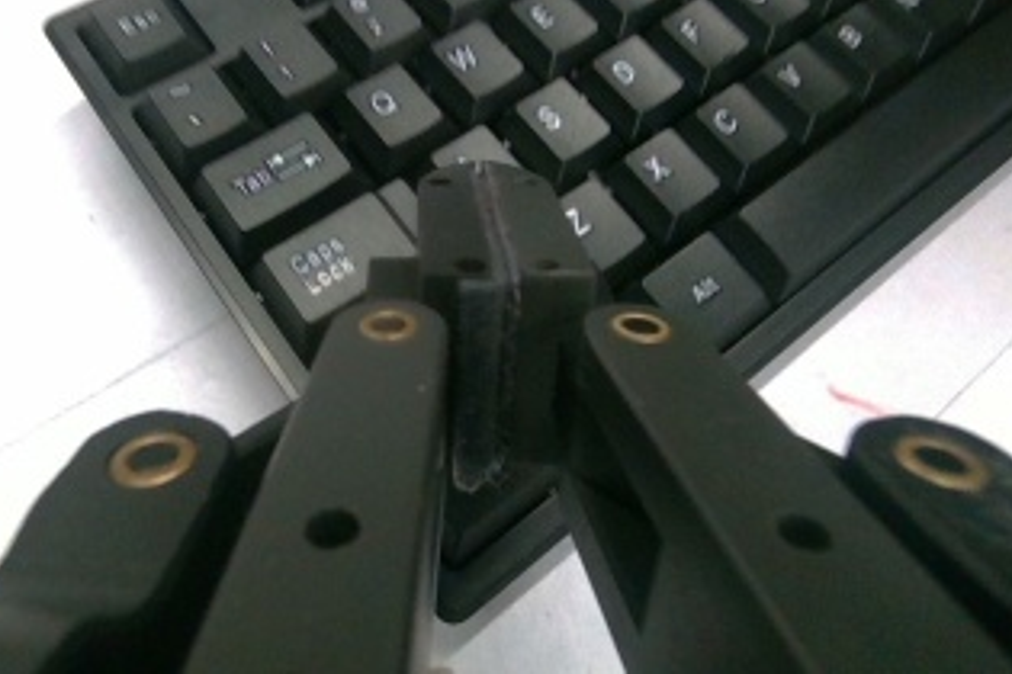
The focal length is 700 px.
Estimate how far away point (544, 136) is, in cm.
12.2
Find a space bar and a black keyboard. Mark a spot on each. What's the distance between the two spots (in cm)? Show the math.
Space bar: at (869, 168), depth ~ 12.8 cm
Black keyboard: at (766, 72), depth ~ 13.2 cm
Offset across the image ~ 2.5 cm
Depth offset = 13.2 - 12.8 = 0.4 cm
Distance = sqrt(offset across the image**2 + depth offset**2) = sqrt(2.5**2 + 0.4**2) = 2.5 cm
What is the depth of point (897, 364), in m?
0.131
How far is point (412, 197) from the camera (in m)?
0.117
